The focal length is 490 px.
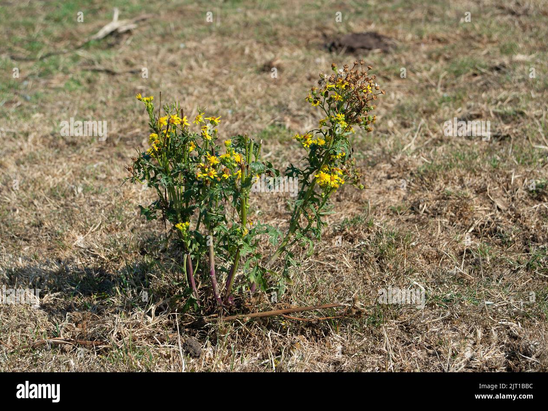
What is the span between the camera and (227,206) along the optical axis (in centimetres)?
422

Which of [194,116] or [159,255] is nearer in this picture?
[159,255]

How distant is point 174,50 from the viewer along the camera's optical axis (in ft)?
24.2

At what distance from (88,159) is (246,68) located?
2.68m

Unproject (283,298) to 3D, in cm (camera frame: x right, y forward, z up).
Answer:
(6, 306, -58)

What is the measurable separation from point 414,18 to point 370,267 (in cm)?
581

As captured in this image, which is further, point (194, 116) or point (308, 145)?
point (194, 116)

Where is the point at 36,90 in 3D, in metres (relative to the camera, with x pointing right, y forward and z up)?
(-3.13, 6.47, 1.52)

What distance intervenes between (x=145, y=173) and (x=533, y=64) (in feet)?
17.8

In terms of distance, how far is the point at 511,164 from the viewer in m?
4.31

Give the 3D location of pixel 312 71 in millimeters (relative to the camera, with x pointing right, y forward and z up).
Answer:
(506, 6402, 1753)

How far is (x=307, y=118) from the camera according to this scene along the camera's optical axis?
5.47 meters

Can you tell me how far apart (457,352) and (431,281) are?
589 millimetres

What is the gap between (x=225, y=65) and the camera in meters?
6.83

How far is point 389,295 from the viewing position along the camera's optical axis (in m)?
3.10

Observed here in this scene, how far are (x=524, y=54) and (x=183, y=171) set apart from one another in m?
5.56

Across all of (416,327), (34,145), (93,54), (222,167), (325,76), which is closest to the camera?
(325,76)

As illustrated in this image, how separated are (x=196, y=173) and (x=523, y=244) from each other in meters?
2.50

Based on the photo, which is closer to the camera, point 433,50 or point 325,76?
point 325,76

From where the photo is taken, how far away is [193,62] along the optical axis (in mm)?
6802

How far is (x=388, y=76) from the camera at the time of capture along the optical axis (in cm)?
621

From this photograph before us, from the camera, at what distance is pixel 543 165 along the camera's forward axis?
4.34 meters

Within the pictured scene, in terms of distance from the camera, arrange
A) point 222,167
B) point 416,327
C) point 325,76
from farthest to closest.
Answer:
point 222,167
point 416,327
point 325,76
